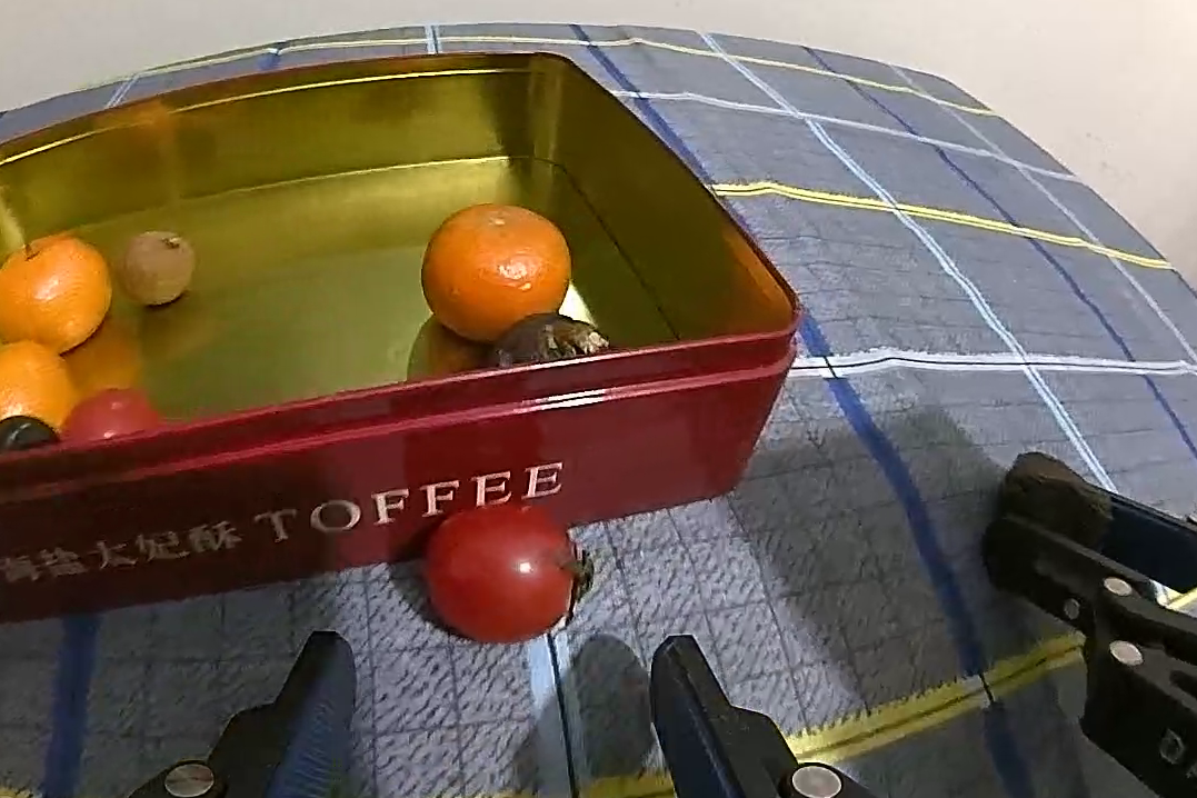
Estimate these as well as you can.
is a 0.06 meters opening between the fingers too small for the round red tomato @ <505, 572>?
A. Yes B. No
B.
In terms of the image's left and right, which way does the small brown fruit @ <159, 261> go to reach the round red tomato @ <505, 572>?
A. right B. left
A.
Picture-wise, is the round red tomato @ <505, 572> up or down from the small brown fruit @ <159, 261>?
A. down B. up
A.
When the round red tomato @ <505, 572> is moved over to the small brown fruit @ <159, 261>, does it end up farther from the camera or closer to it?
A. closer B. farther
B.
